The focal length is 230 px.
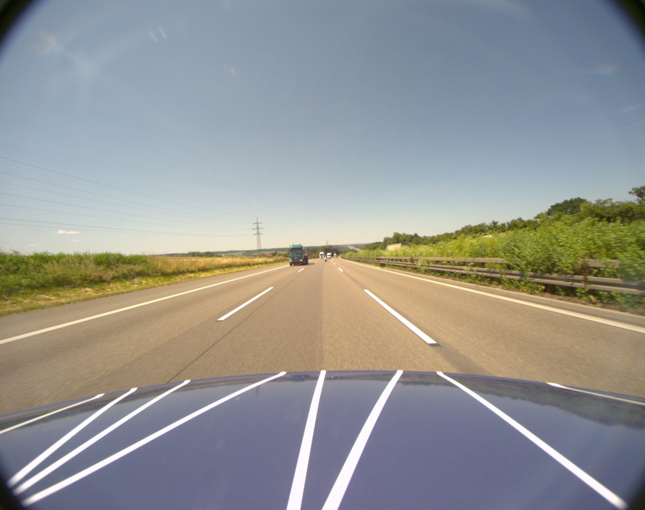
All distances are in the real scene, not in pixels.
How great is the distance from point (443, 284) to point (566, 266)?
540cm

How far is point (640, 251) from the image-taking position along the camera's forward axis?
4895 mm

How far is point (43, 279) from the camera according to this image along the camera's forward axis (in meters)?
11.4

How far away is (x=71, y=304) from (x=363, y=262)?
31688 millimetres

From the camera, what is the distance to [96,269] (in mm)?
14281

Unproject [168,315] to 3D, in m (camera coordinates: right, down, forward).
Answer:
(-4.85, 1.79, 7.06)

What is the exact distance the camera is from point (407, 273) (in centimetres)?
1630

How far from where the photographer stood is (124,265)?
56.8 ft

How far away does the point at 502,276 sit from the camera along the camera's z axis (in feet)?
26.3

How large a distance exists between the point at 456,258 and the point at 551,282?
5226mm

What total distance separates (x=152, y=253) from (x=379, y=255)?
23973 mm

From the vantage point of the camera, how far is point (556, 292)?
6485mm

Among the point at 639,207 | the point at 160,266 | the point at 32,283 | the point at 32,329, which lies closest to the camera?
the point at 32,329

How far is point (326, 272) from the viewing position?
21.1 m

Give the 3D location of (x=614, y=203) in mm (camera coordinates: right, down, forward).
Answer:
(33539, -6233, 26181)

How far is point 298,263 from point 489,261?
32667mm

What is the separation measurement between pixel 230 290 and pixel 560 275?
42.3 feet

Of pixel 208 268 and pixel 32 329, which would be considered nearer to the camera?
pixel 32 329

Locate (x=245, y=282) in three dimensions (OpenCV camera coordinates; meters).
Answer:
(-5.32, 1.71, 15.35)

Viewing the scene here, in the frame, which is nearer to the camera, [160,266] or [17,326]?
[17,326]

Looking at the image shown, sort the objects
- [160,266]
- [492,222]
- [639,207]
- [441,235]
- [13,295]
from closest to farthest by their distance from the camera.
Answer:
[13,295] → [160,266] → [639,207] → [492,222] → [441,235]

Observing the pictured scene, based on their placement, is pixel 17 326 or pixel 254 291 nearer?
pixel 17 326

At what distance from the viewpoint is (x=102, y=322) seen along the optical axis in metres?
6.53
